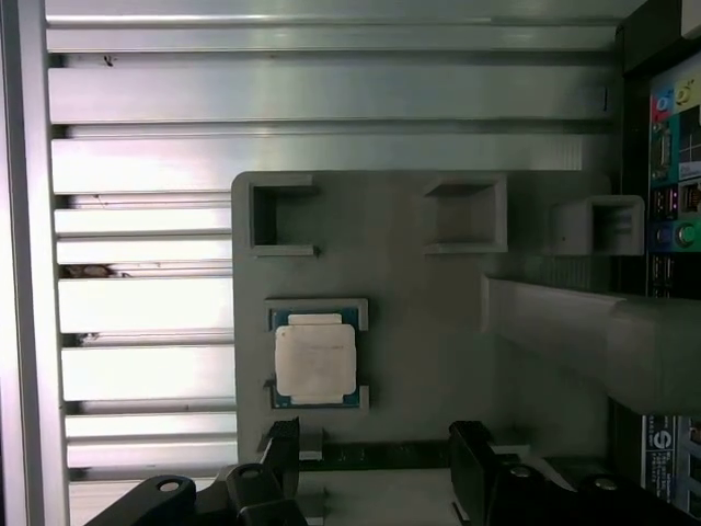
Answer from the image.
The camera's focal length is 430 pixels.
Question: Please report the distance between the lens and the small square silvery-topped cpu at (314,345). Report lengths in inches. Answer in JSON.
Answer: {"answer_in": 9.1}

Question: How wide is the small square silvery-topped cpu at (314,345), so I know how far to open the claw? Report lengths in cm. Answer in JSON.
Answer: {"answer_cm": 4.3}

